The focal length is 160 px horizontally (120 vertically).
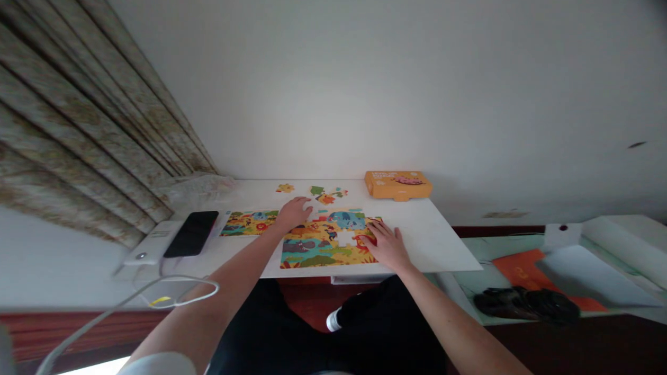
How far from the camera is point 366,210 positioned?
58.3 centimetres

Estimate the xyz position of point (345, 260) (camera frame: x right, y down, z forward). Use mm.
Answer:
(30, 253, 430)

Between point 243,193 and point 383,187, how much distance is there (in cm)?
53.1

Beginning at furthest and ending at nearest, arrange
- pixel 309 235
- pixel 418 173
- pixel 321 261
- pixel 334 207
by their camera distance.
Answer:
1. pixel 418 173
2. pixel 334 207
3. pixel 309 235
4. pixel 321 261

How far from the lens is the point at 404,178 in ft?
2.16

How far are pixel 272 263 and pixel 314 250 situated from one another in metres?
0.11

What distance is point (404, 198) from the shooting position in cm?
62.0

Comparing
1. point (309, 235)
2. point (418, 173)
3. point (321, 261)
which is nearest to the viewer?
point (321, 261)

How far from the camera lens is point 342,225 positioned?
520 mm

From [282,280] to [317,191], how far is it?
2.525 feet

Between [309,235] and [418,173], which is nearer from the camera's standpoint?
[309,235]

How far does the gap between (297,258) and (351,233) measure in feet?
0.58

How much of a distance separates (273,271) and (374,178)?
1.688ft

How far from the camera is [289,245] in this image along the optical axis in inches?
18.02

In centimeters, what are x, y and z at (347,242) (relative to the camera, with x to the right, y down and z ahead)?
(4.0, 20.8, 47.5)

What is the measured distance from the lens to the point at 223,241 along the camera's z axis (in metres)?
0.46

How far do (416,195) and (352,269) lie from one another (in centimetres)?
40.6

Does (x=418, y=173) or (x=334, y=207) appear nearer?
(x=334, y=207)

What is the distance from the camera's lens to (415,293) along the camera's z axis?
13.94 inches

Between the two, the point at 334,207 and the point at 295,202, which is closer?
the point at 295,202

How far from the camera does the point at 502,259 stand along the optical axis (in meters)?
0.72

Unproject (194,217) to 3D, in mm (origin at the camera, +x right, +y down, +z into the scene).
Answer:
(-454, 130, 526)

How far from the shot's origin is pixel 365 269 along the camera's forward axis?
419 millimetres
